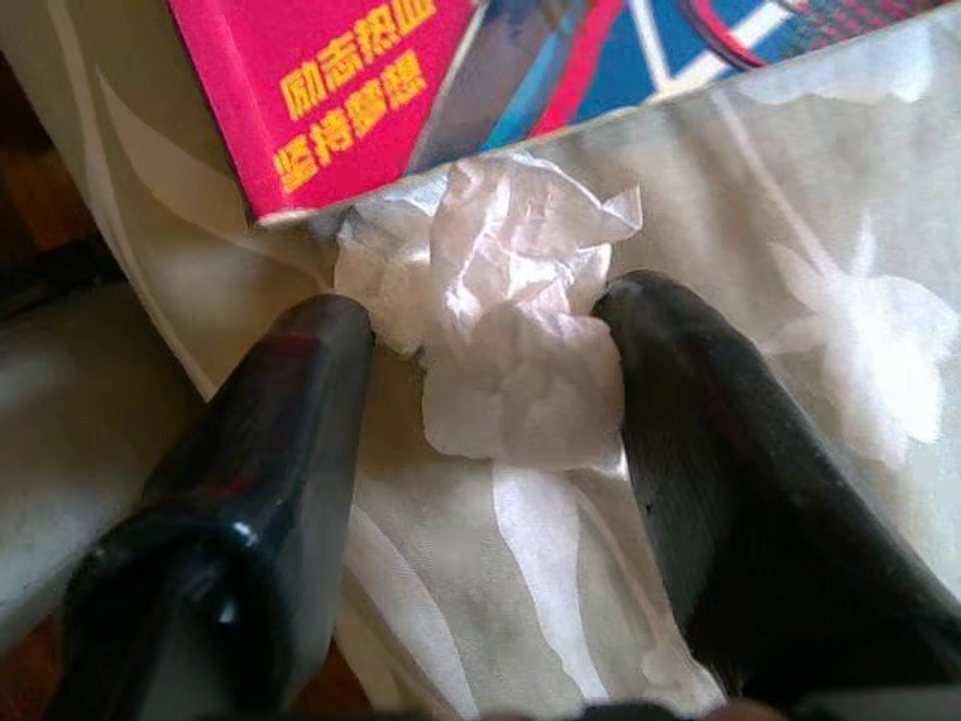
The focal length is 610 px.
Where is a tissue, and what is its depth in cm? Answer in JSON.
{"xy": [478, 266], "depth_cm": 9.7}
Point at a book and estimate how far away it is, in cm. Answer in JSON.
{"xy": [338, 98], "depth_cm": 9.2}
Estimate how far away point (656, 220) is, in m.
0.10
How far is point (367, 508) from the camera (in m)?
0.11
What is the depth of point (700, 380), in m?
0.07
